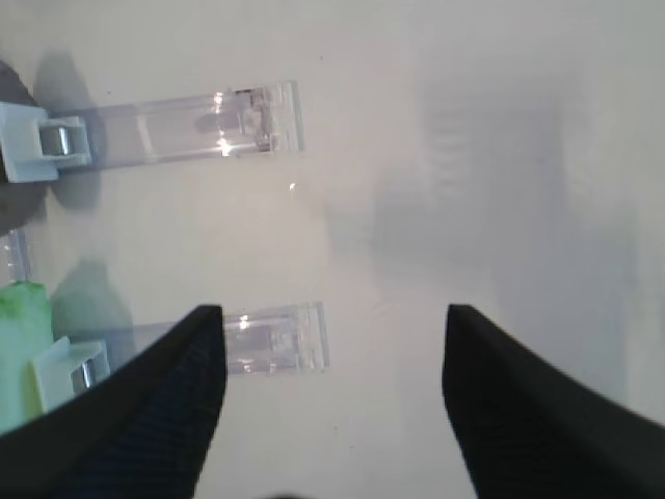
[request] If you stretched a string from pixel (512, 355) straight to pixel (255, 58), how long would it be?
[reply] 0.232 metres.
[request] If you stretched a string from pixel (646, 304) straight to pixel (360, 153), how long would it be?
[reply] 0.181 metres.
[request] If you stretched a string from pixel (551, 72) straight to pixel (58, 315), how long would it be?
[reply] 0.309 metres.
